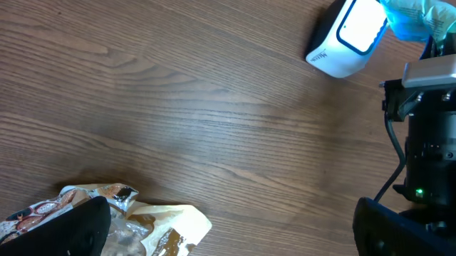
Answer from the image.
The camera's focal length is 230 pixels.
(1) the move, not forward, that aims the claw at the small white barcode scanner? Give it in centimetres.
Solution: Right: 19.3 cm, up: 5.1 cm
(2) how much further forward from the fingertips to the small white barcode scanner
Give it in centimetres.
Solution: Roughly 32.8 cm
